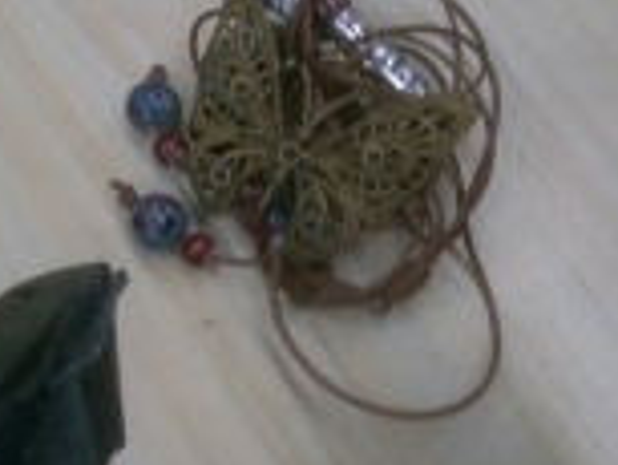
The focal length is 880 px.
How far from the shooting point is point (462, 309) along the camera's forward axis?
0.149 meters

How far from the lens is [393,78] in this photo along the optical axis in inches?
5.80

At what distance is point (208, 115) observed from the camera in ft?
0.487

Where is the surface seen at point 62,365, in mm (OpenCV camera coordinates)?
(-23, 12, 82)

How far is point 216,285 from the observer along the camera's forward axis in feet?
0.502

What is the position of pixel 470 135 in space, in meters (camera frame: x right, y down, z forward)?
(0.029, -0.017, 0.158)

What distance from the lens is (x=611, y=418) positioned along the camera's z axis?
5.61 inches

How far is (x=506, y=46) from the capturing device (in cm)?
16.2

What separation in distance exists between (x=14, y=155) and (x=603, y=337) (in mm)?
110

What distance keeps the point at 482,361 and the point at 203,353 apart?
0.047m

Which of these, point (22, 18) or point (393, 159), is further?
point (22, 18)

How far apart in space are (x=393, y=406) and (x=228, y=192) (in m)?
0.045

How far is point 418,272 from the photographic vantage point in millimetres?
142

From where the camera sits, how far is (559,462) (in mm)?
141

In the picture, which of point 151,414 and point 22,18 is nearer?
point 151,414

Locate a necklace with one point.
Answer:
[329, 151]

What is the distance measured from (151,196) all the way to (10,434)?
81 millimetres
